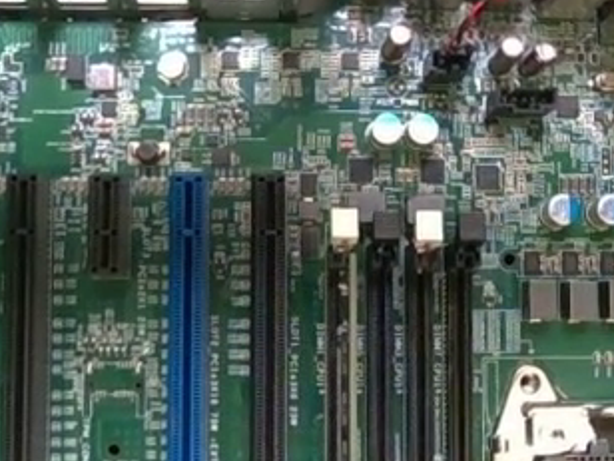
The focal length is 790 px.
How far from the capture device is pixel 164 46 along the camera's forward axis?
0.688ft

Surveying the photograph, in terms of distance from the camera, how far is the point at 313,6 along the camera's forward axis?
0.212 meters

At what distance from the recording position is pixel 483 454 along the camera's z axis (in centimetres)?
20.1

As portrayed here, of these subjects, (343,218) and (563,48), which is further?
(563,48)

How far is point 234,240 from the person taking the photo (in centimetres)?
20.5

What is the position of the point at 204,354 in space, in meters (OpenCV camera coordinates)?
(-0.026, 0.031, 0.198)

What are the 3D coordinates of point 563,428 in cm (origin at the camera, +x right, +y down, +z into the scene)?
(6.6, 5.1, 20.1)

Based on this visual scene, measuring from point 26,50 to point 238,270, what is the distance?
8.0cm

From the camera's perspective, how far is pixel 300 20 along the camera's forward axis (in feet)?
0.695

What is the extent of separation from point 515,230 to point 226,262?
0.251 ft

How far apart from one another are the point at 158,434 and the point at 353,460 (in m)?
0.051

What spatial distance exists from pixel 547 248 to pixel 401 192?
41 millimetres

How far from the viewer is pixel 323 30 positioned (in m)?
0.211

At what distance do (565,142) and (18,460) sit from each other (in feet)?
0.537

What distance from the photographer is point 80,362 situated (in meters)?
0.200

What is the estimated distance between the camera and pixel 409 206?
0.201m

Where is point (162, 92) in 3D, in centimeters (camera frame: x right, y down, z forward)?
(-3.8, -3.6, 20.8)

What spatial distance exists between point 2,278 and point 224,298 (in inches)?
2.26

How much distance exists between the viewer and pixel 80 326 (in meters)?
0.201
